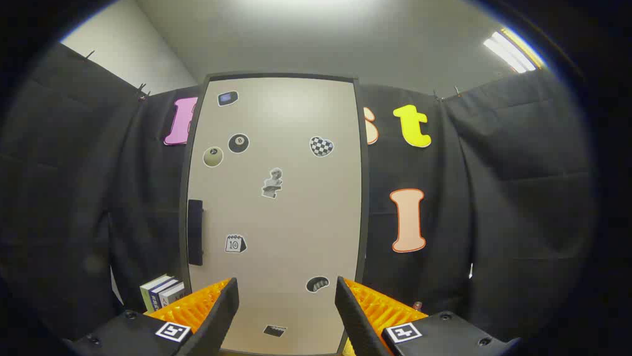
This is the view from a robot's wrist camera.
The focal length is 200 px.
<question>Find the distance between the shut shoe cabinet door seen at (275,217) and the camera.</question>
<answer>roughly 367 mm</answer>
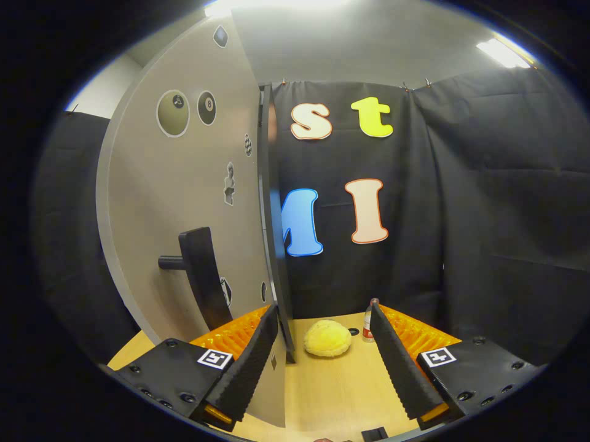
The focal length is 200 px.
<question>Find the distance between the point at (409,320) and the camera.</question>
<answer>roughly 103 mm</answer>
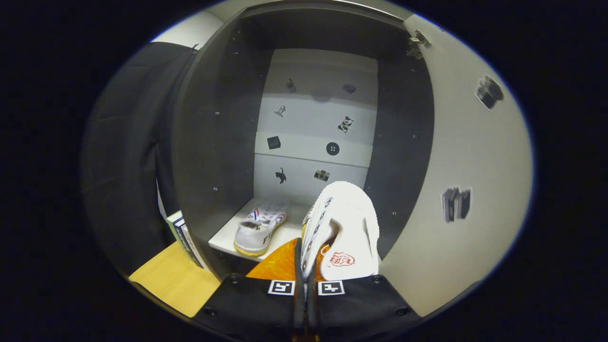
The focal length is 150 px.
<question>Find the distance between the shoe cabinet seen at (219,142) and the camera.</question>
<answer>roughly 267 mm</answer>
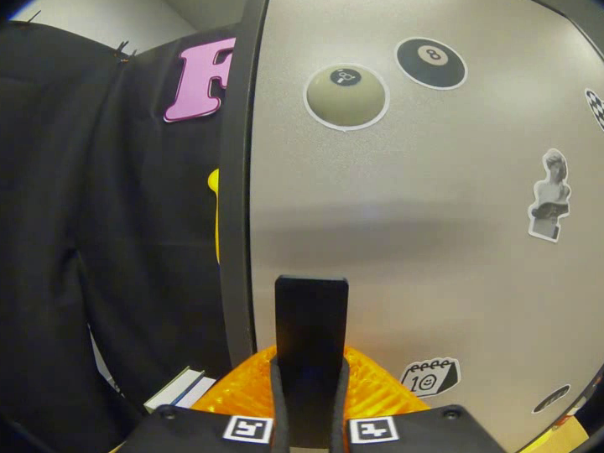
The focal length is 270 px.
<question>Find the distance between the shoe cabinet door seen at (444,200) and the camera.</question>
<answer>roughly 119 mm</answer>
